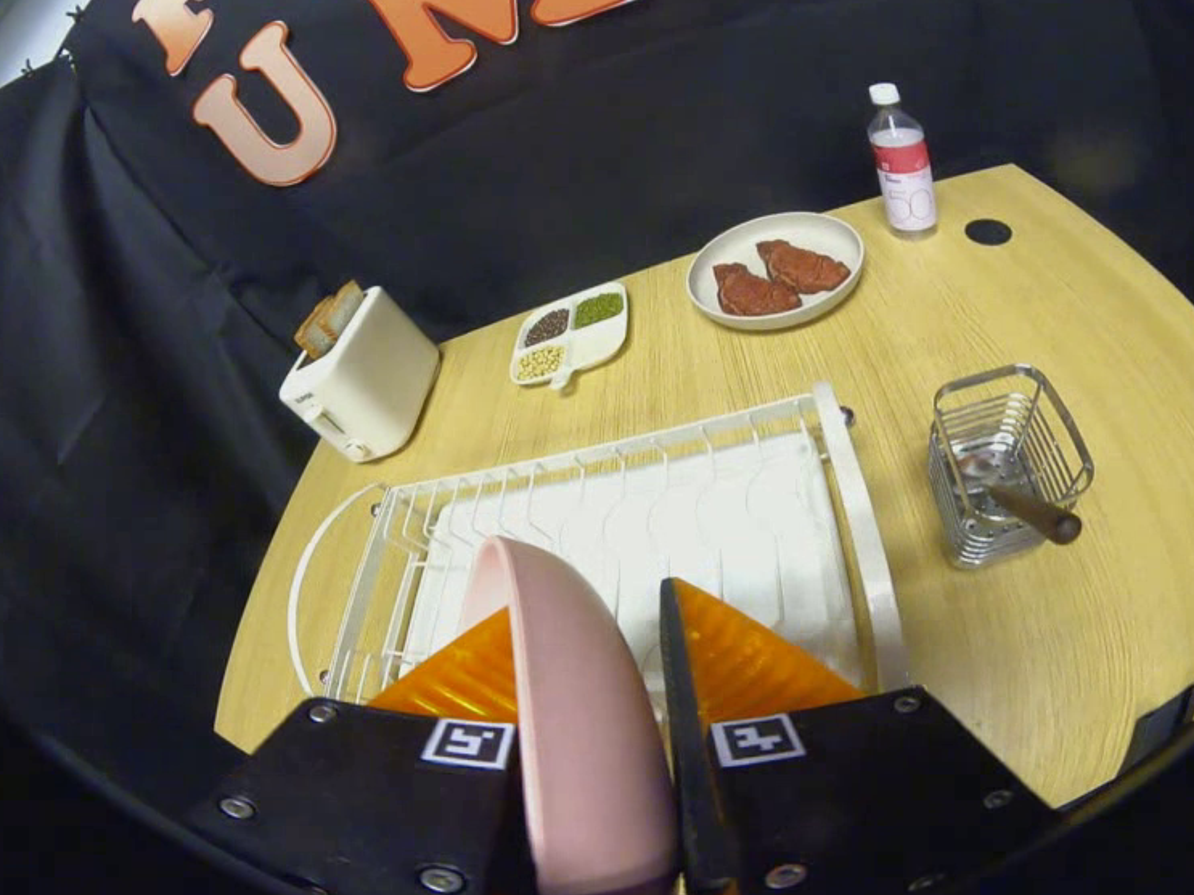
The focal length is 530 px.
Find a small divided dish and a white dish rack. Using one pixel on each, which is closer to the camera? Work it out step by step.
Small divided dish: at (571, 335), depth ≈ 62.5 cm
White dish rack: at (675, 527), depth ≈ 36.5 cm
Compare the depths: 36.5 < 62.5
Answer: white dish rack
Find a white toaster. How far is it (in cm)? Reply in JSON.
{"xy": [362, 380], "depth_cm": 57.0}
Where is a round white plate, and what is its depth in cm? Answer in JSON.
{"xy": [775, 269], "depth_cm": 54.4}
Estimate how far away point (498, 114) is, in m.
0.613
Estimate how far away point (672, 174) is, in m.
0.663
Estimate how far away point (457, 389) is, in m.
0.670
